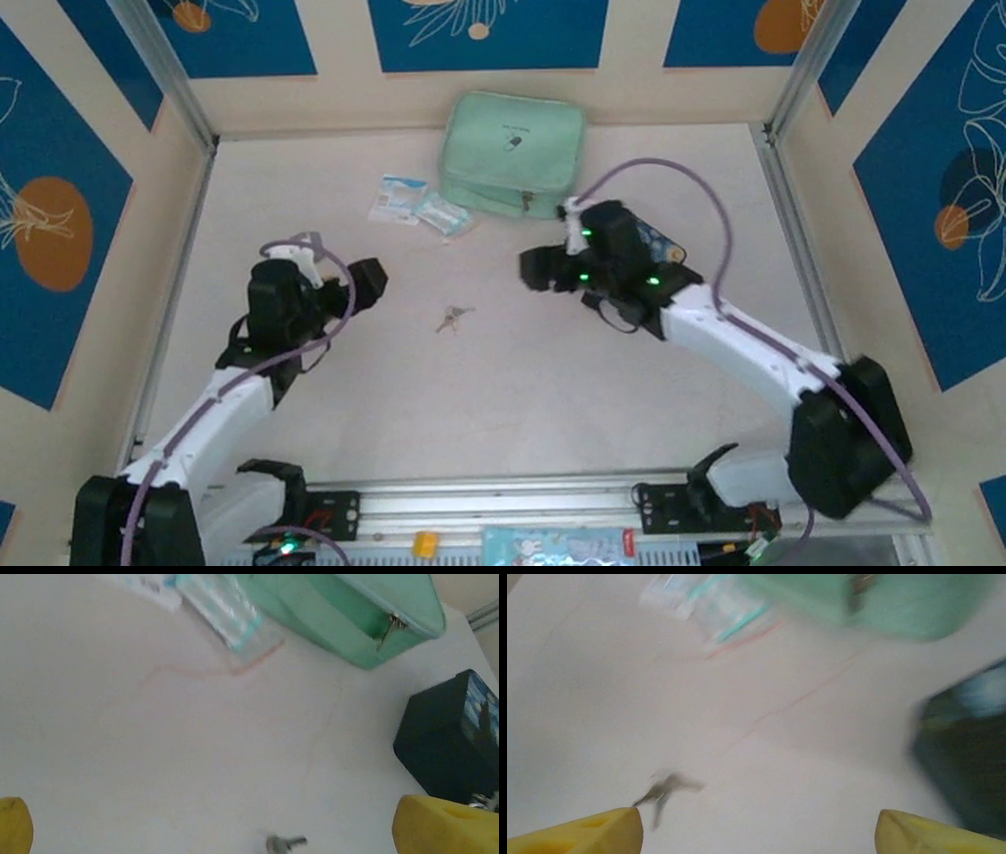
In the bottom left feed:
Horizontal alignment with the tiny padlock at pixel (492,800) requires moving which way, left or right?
Right
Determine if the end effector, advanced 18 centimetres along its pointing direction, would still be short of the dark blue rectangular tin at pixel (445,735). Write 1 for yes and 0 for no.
1
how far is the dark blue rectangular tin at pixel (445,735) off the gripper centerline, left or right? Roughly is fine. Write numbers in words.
Twenty-three centimetres right
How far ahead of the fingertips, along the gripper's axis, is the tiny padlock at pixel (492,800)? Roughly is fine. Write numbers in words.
Twenty centimetres
